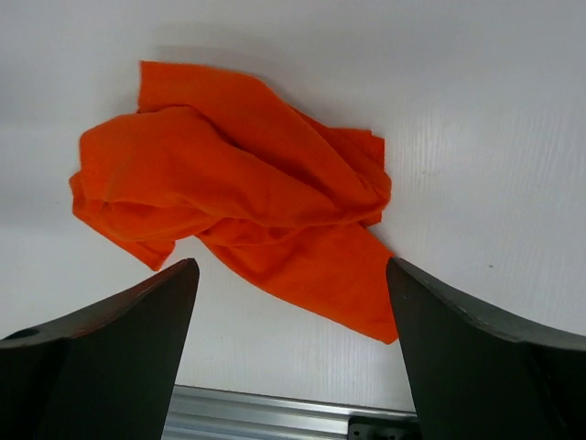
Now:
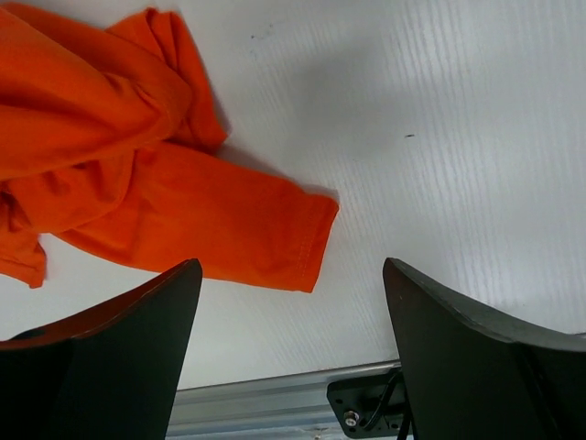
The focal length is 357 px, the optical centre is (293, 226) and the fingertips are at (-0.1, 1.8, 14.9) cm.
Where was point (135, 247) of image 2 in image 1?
[274, 275]
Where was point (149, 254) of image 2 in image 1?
[282, 283]
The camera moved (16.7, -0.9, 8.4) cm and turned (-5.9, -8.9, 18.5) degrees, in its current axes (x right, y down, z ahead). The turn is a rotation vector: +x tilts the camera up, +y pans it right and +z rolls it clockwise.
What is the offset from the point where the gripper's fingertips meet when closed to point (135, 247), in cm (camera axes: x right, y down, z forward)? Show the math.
Same point in image 1: (274, 275)
Lens distortion: small
Without the rotation = (274, 275) rotated by (5.9, 8.9, -18.5) degrees = (339, 233)
Parallax in x = 339 - 135 = 204 px
Pixels from centre = 339 - 293 = 46 px
Depth = (focal length * move right - pixels from centre * move ahead) / parallax = (357 * 16.7 - 46 * 8.4) / 204 = (5961.9 - 386.4) / 204 = 5575.5 / 204 = 27.3 cm
Right of the camera ≈ -12.2 cm
Down from the camera ≈ 1.7 cm
From the fingertips = (right, down, depth) - fingertips = (-12.2, 1.7, 27.3) - (-0.1, 1.8, 14.9) = (-12.1, -0.1, 12.4) cm
Would closing now pinch that exact spot? no
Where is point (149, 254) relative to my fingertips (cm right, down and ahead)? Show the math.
Same point in image 1: (282, 283)
Lens distortion: small
Without the rotation = (282, 283) rotated by (5.9, 8.9, -18.5) degrees = (349, 238)
Parallax in x = 349 - 149 = 200 px
Pixels from centre = 349 - 293 = 56 px
Depth = (focal length * move right - pixels from centre * move ahead) / parallax = (357 * 16.7 - 56 * 8.4) / 200 = (5961.9 - 470.4) / 200 = 5491.5 / 200 = 27.5 cm
Right of the camera = (x - centre x) * depth / focal length = (149 - 293) * 27.5 / 357 = -11.1 cm
Down from the camera = (y - centre y) * depth / focal length = (254 - 226) * 27.5 / 357 = 2.2 cm
From the fingertips = (right, down, depth) - fingertips = (-11.1, 2.2, 27.5) - (-0.1, 1.8, 14.9) = (-11.0, 0.4, 12.6) cm
Would closing now pinch that exact spot? no
